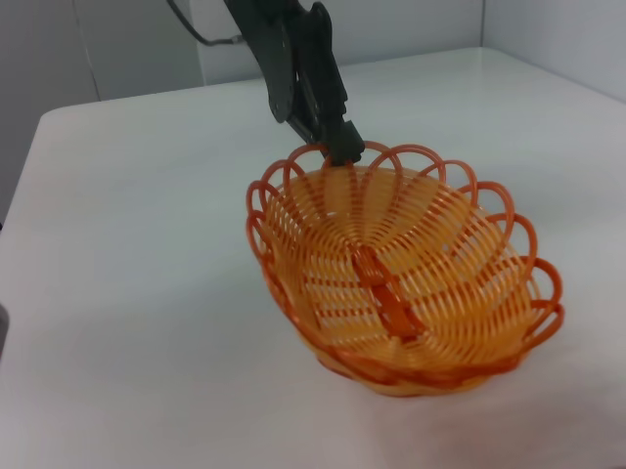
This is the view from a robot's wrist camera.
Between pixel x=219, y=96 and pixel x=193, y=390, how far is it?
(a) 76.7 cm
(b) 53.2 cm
(b)

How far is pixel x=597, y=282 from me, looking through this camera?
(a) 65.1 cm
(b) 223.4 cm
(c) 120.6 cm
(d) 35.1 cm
(d)

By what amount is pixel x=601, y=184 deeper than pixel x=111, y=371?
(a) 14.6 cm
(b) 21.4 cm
(a)

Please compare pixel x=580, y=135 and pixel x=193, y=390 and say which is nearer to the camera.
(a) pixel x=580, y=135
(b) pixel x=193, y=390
(b)

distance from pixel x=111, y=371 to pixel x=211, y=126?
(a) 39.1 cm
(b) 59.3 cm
(a)

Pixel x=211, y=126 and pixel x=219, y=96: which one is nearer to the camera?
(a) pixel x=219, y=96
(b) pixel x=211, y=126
(b)

